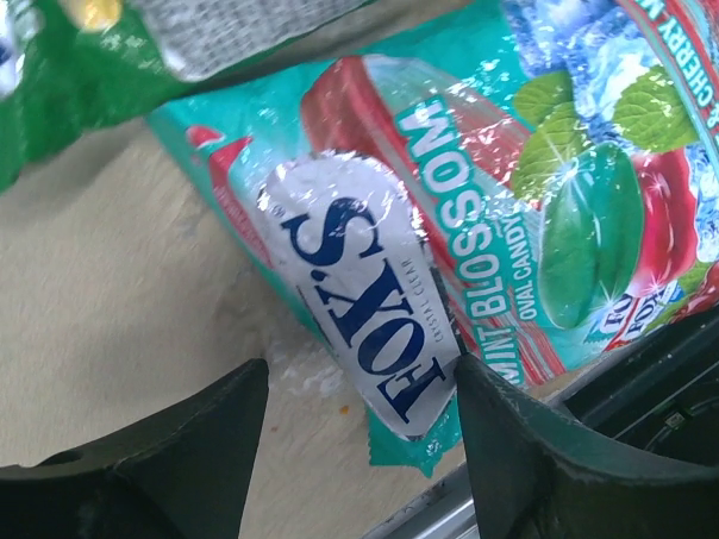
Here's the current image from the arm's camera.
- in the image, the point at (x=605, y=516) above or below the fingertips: Below.
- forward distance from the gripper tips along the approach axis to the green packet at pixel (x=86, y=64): 0.3 inches.
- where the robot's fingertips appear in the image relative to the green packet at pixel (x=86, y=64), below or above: Below.
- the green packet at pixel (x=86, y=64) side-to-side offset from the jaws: 1.9 inches to the left.
